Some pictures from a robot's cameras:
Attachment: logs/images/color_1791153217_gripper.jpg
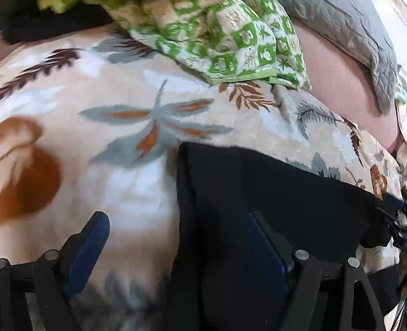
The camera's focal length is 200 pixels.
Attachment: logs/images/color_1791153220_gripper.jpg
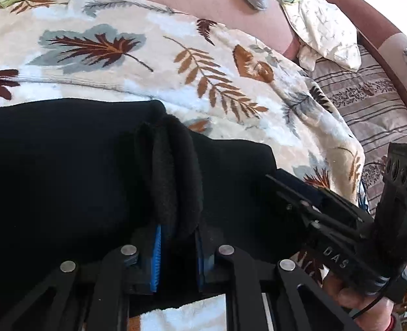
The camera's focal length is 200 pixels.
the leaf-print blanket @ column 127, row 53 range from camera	0.207 m
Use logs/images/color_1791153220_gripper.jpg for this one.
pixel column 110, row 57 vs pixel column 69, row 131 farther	pixel column 110, row 57
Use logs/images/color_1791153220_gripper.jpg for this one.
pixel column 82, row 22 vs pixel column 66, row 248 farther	pixel column 82, row 22
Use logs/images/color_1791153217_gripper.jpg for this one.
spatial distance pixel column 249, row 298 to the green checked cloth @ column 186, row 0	0.346 m
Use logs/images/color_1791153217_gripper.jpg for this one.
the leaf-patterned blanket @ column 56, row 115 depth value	0.161 m
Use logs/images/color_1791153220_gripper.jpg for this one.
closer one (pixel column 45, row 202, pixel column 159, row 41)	pixel column 45, row 202
